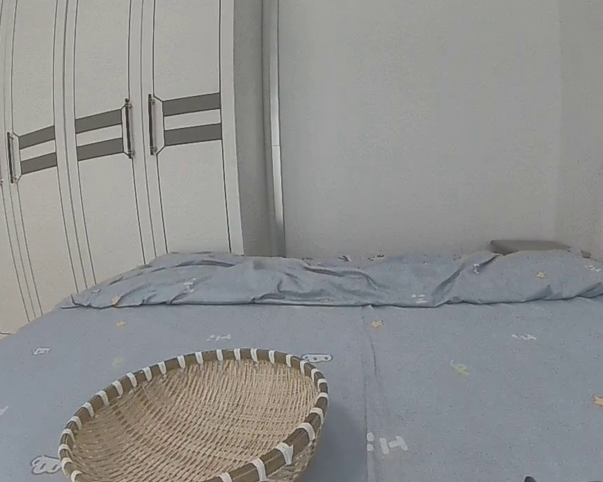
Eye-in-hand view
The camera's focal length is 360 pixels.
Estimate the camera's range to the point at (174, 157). 1.44m
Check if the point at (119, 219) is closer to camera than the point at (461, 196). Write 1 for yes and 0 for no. 1
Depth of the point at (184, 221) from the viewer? 1.48m
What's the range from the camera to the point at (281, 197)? 1.92m
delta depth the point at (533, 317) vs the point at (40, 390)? 0.17m
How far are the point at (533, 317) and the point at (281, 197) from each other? 1.43m
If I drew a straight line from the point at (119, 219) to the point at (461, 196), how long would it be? 1.65m
